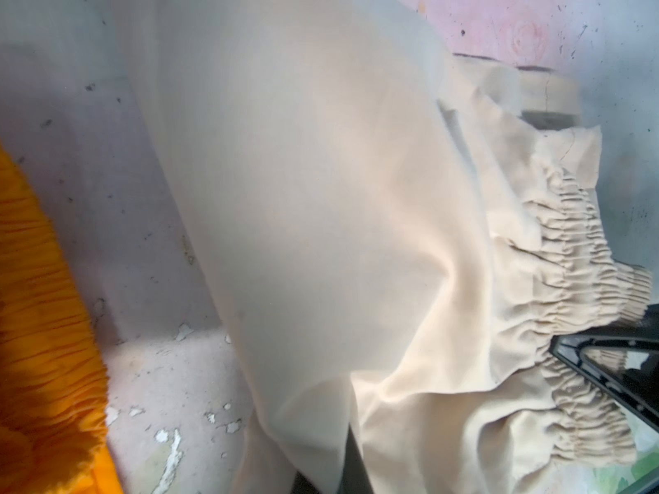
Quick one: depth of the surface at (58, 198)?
0.118 meters.
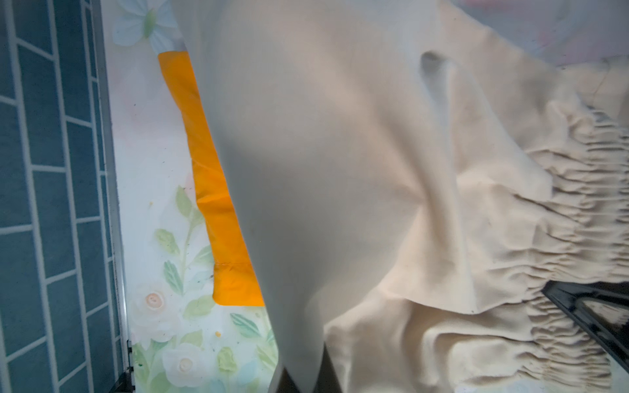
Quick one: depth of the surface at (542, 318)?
0.150 meters.
